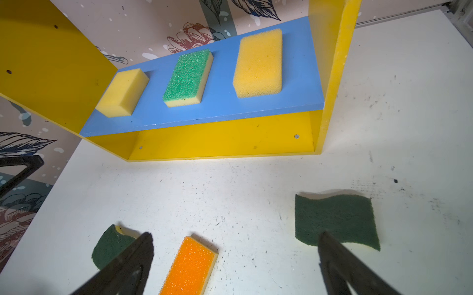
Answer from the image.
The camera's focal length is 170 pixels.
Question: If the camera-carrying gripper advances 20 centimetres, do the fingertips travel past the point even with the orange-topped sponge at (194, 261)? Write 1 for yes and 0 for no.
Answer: 1

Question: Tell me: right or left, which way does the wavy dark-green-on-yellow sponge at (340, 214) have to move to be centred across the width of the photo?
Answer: left

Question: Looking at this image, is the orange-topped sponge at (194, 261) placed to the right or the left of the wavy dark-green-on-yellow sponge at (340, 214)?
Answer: left

